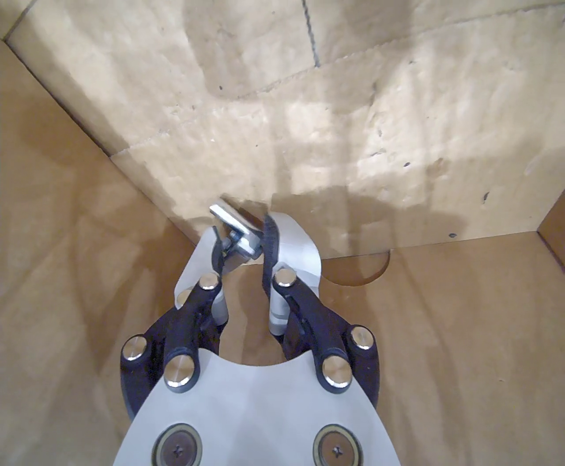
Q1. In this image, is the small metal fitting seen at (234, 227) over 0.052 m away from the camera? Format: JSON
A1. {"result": true}

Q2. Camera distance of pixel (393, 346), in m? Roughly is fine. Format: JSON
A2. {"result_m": 0.10}

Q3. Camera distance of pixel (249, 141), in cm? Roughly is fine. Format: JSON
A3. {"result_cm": 9}

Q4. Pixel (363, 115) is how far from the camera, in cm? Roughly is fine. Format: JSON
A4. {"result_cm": 8}

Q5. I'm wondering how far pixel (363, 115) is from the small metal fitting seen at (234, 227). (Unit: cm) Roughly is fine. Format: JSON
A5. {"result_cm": 8}

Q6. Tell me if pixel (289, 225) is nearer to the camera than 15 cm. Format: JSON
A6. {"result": true}

